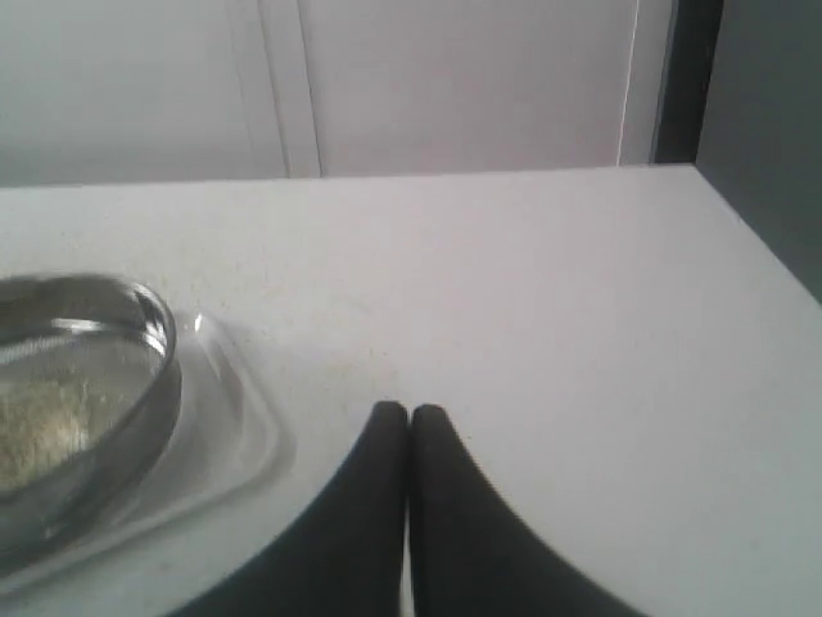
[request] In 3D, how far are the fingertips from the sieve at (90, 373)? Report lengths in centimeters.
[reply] The fingertips are 37.2 cm from the sieve at (90, 373).
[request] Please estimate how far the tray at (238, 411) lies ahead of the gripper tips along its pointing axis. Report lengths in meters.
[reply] About 0.245 m.
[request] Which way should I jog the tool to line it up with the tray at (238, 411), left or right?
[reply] That's left.
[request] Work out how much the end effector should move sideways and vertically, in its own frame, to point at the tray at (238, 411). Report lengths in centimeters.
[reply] In the gripper frame, pointing the fingers straight at the tray at (238, 411) calls for a shift of 10.4 cm to the left and 14.3 cm down.
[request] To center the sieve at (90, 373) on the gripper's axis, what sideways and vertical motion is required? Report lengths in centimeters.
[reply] In the tool frame, pointing the fingers straight at the sieve at (90, 373) calls for a shift of 20.8 cm to the left and 13.3 cm down.
